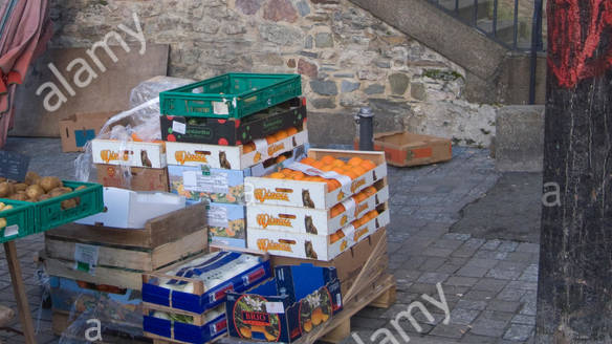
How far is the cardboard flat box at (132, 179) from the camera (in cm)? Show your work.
Edge pixels: (95, 176), (169, 179)
Physical size ≈ 35.2 cm
Size in pixels = √((169 - 95)² + (179 - 176)²) = 74 px
Focal length ≈ 1130 px
Distance = focal length · physical size / size in pixels = 1130 · 35.2 / 74 = 537.5 cm
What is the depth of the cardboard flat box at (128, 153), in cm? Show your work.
Edge pixels: (92, 152), (166, 156)
Physical size ≈ 35.6 cm
Size in pixels = √((166 - 92)² + (156 - 152)²) = 74 px
Distance = focal length · physical size / size in pixels = 1130 · 35.6 / 74 = 543.6 cm
